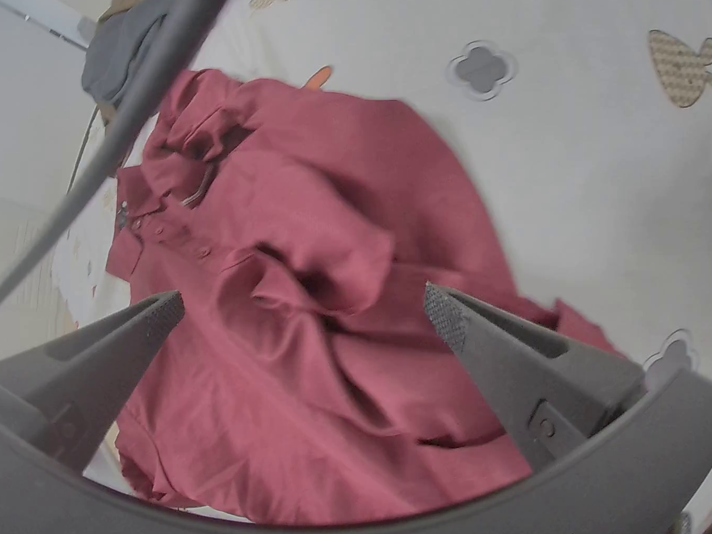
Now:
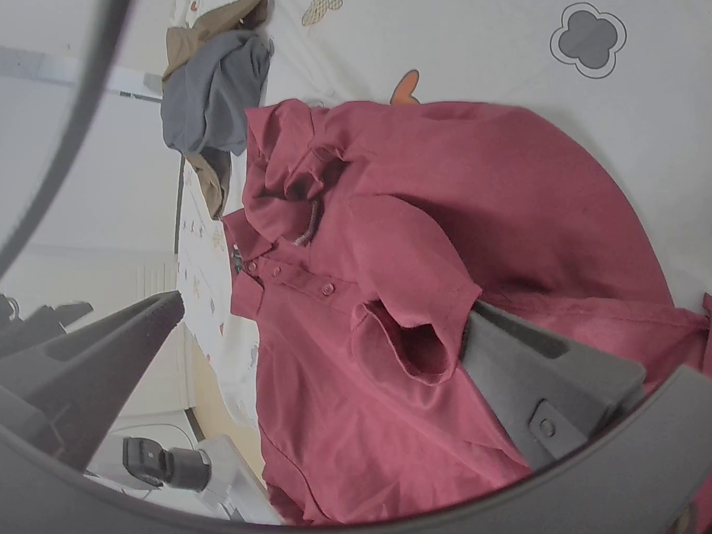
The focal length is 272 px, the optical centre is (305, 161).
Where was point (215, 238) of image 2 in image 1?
[106, 197]
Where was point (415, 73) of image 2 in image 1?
[329, 69]
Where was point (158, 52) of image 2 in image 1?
out of view
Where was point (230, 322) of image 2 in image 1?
[103, 284]
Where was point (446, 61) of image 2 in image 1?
[359, 63]
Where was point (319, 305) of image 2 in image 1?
[192, 265]
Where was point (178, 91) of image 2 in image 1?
[110, 36]
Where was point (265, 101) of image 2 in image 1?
[192, 66]
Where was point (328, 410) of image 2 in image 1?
[186, 378]
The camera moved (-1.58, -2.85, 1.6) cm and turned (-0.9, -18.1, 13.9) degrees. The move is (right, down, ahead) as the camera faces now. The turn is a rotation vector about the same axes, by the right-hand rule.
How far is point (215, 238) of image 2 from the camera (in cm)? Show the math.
Match in image 1: (106, 197)
Lens distortion: too large to triangulate
Depth ≈ 60.4 cm
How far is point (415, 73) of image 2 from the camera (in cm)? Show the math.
Match in image 1: (329, 69)
Lens distortion: too large to triangulate
Depth ≈ 21.3 cm
